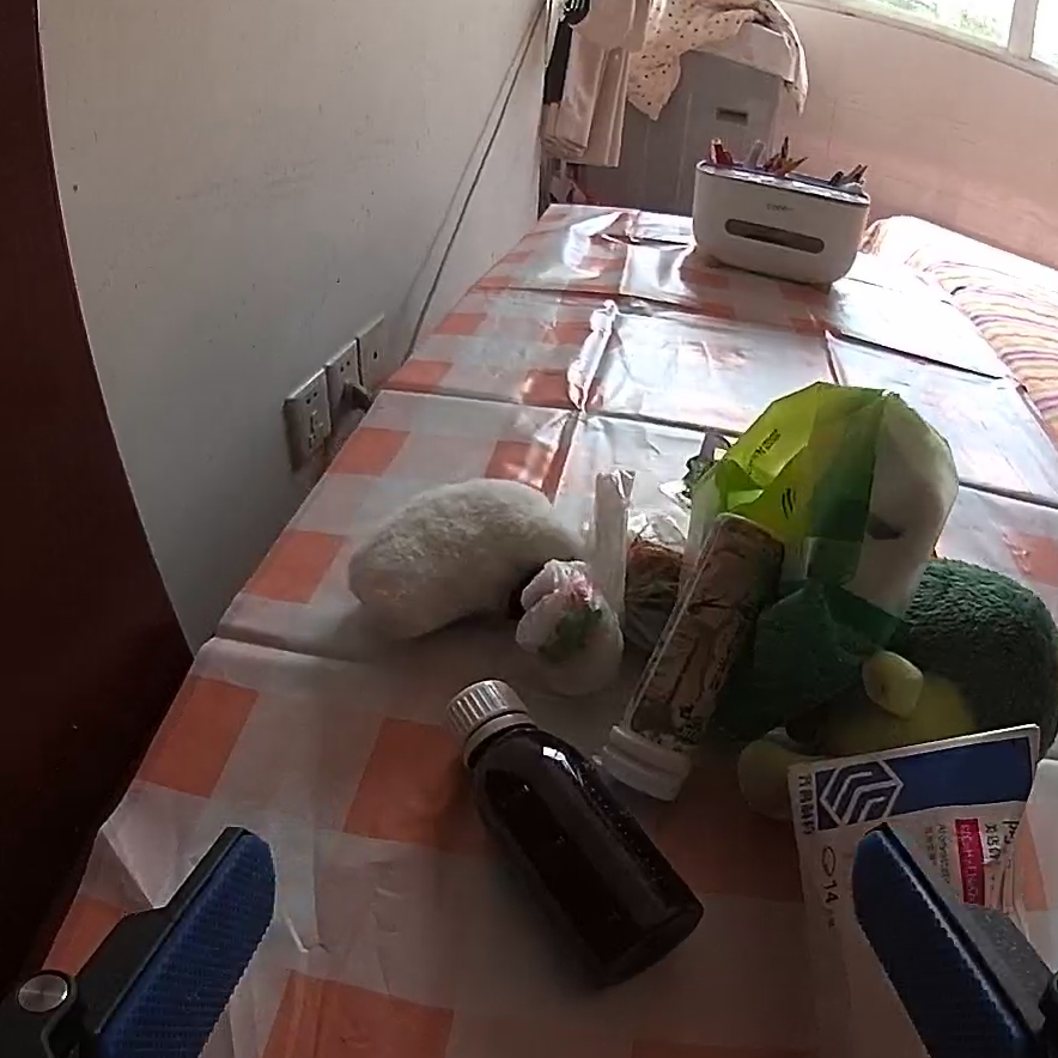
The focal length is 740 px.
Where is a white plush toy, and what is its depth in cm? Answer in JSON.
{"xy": [443, 558], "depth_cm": 30.0}
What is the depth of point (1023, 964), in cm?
7.1
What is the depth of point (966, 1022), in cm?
7.0
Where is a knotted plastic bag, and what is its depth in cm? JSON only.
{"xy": [576, 616], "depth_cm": 26.8}
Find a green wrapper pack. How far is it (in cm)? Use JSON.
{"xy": [844, 484], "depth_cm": 20.2}
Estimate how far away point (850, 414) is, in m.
0.204
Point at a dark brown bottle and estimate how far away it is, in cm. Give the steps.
Position in the image: (576, 837)
Edge pixels: (508, 864), (612, 788)
Apparent size = √((612 - 508)² + (864 - 788)²) = 129 px
Physical size ≈ 4.1 cm
Distance = focal length × physical size / apparent size = 740 × 4.1 / 129 = 23.5 cm
